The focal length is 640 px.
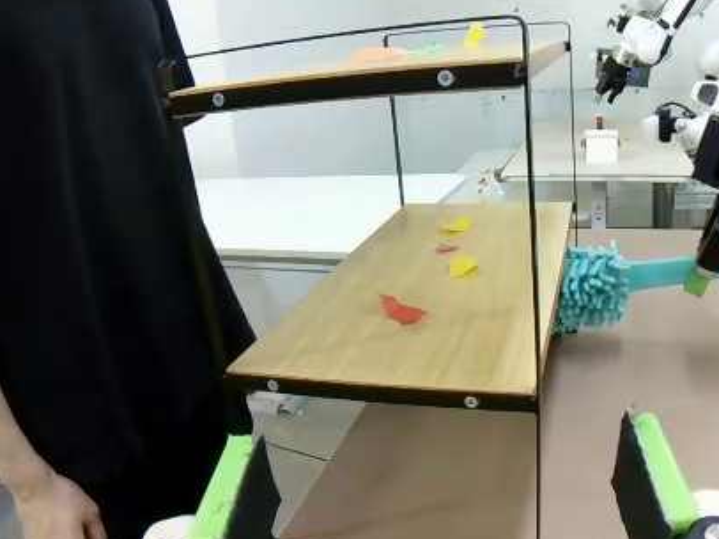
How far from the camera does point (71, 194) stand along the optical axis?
1.868ft

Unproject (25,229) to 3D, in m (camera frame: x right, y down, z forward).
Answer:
(-0.310, -0.035, 0.539)

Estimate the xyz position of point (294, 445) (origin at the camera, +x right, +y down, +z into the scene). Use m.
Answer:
(-0.224, 0.602, 2.132)

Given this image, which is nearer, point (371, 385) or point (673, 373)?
point (371, 385)

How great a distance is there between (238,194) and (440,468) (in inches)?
49.30

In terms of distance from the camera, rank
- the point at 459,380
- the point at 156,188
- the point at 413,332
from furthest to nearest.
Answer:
the point at 156,188, the point at 413,332, the point at 459,380

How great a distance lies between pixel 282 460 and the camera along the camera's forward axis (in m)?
2.07

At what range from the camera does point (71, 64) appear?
1.834 feet

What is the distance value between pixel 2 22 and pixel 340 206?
3.222 feet

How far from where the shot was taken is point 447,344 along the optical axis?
409 millimetres

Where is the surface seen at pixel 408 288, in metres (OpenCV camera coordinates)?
(0.039, 0.015, 0.509)

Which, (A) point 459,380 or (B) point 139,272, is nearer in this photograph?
(A) point 459,380

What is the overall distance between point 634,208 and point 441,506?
300.0cm

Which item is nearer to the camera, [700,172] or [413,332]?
[413,332]

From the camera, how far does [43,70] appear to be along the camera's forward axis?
1.720 ft

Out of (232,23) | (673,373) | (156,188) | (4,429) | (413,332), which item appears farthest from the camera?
(232,23)

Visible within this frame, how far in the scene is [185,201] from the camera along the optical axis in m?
0.69

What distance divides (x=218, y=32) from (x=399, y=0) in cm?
186.1

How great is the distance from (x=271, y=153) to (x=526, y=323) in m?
1.85

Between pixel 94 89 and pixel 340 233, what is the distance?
69.5 centimetres

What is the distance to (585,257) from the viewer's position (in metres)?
0.67

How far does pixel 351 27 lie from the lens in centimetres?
297.9

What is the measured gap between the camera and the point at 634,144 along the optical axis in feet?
6.85
